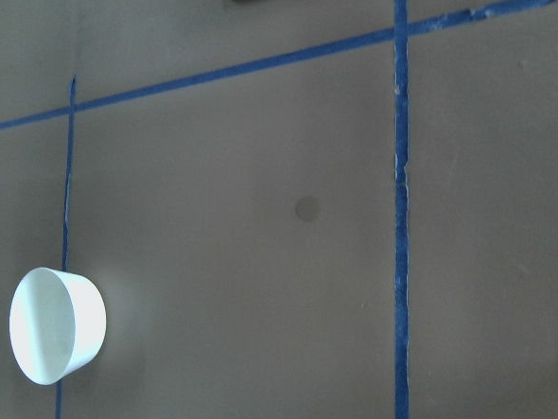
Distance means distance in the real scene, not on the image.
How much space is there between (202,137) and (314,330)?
219 millimetres

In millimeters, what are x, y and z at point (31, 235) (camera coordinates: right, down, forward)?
(-321, 34, 570)

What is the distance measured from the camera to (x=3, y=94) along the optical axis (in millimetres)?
643

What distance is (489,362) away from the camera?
298mm

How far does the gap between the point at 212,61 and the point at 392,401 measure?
0.35m

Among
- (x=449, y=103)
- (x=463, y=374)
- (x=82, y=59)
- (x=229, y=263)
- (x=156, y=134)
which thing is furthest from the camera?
(x=82, y=59)

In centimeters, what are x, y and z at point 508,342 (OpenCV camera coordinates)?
(15.5, 9.0, 29.4)

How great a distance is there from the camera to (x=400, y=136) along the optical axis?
1.131 feet

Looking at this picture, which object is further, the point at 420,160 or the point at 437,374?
the point at 420,160

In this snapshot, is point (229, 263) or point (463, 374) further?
point (229, 263)

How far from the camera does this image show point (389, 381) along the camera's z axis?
329 millimetres

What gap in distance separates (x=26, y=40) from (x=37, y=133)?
15.2 cm

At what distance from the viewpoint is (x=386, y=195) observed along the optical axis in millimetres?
346

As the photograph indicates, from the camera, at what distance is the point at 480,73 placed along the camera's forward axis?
0.32m

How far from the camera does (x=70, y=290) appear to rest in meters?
0.46

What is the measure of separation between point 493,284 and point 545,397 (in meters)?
0.08

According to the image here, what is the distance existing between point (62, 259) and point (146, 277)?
5.58 inches

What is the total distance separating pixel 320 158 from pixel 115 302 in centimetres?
28.0

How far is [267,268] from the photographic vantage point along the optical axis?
1.288ft

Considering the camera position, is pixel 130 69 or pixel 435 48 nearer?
pixel 435 48

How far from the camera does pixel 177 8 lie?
48.2 cm

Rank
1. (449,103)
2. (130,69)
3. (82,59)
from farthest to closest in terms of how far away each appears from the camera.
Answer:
1. (82,59)
2. (130,69)
3. (449,103)

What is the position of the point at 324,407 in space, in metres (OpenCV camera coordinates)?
(0.037, 0.160, 0.352)
